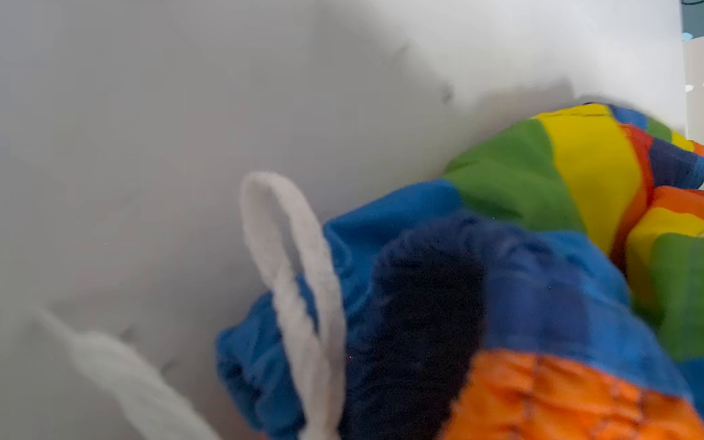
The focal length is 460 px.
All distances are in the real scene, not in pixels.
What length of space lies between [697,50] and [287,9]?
476 millimetres

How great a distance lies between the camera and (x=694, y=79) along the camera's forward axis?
1.470 ft

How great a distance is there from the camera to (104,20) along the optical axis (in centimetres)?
7.1

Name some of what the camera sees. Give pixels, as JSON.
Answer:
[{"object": "white drawstring", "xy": [306, 346]}]

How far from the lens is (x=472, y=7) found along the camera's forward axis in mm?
145

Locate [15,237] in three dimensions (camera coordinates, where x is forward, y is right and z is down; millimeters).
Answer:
(66, -48, 3)

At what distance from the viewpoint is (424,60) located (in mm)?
130

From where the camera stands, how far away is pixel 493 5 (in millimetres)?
154

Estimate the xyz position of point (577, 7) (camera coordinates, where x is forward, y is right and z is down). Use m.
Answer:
(0.208, 0.100, -0.087)

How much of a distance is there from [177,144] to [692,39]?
496mm

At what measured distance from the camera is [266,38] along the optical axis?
92 millimetres

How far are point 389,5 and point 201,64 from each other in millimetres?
55

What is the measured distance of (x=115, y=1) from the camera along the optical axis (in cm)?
7.2

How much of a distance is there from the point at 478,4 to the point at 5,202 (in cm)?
13.5

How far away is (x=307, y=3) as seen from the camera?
0.10 m
